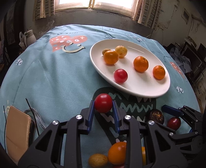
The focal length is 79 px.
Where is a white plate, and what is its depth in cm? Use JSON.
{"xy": [147, 90], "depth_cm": 17.1}
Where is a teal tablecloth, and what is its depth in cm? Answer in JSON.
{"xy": [51, 77], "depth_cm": 15.0}
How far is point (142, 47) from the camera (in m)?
0.277
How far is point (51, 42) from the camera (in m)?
0.222
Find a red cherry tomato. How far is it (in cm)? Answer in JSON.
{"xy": [103, 102], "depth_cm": 11.0}
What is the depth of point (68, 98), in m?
0.133
